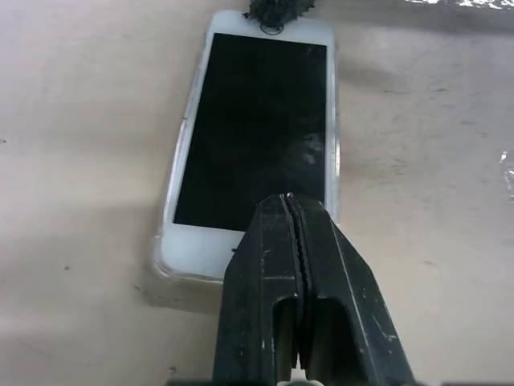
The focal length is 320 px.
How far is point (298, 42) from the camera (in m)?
0.14
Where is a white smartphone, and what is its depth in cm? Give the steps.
Pixel: (259, 136)
Endpoints: (178, 141), (338, 159)
Span in pixels = sqrt((338 - 178)**2 + (159 - 141)**2) = 161 px
Real span ~ 5.9 cm
Distance = focal length * real span / span in pixels = 320 * 5.9 / 161 = 11.7 cm
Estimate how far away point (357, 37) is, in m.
0.15
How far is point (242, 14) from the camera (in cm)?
14.2
